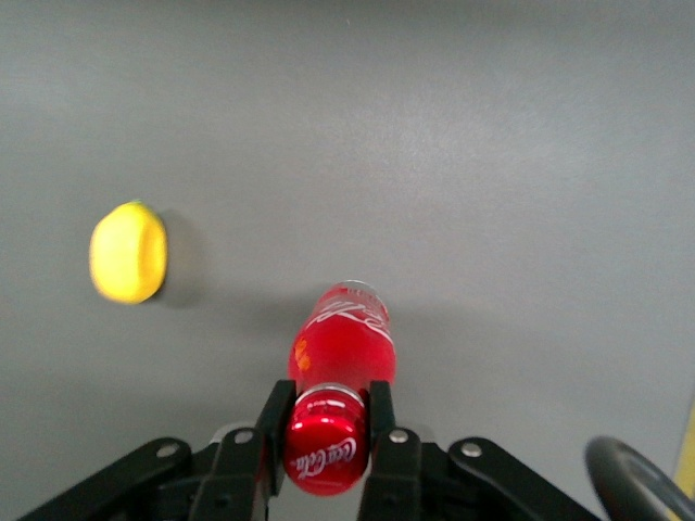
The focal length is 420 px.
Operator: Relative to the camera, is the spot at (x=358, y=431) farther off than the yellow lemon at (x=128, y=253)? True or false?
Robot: False.
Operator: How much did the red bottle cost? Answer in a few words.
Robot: Can't tell from the photo.
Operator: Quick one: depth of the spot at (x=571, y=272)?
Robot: 35 cm.
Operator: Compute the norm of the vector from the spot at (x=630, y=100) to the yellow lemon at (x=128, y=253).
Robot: 42 cm.
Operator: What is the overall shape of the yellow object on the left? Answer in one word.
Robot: Oval
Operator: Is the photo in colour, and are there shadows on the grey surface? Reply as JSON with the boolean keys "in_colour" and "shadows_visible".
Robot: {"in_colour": true, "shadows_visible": true}
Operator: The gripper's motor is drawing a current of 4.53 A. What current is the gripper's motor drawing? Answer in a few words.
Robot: 4.53 A
